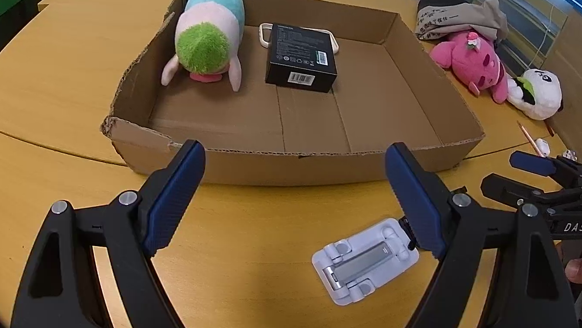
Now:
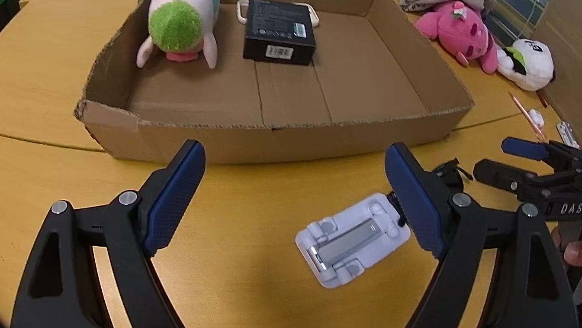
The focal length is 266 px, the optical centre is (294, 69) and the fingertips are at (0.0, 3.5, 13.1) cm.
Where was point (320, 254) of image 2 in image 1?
[336, 273]
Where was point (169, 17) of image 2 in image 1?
[198, 40]
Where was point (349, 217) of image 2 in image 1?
[363, 239]
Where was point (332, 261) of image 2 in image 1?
[346, 281]
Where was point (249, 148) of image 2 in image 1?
[270, 171]
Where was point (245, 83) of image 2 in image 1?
[267, 107]
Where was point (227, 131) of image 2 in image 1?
[250, 154]
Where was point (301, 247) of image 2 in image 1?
[318, 267]
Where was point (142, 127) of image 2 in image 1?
[173, 148]
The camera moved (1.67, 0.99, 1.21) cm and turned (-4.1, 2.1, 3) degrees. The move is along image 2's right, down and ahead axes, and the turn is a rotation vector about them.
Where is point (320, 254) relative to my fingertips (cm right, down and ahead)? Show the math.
In image 1: (336, 273)
Lens distortion: too large to triangulate
Depth by eye ≈ 18.1 cm
Right of the camera ≈ 2.2 cm
Down from the camera ≈ 15.2 cm
Offset = (right, down, depth) - fingertips = (2.2, 15.2, 18.1) - (0.0, 3.5, 13.1) = (2.2, 11.7, 5.0) cm
Would closing now pinch that exact spot? no
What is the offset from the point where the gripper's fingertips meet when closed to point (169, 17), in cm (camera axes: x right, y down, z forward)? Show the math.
In image 1: (198, 40)
Lens distortion: too large to triangulate
Depth by eye ≈ 26.3 cm
Right of the camera ≈ -13.6 cm
Down from the camera ≈ -5.6 cm
Offset = (right, down, depth) - fingertips = (-13.6, -5.6, 26.3) - (0.0, 3.5, 13.1) = (-13.6, -9.1, 13.2) cm
Would closing now pinch that exact spot? no
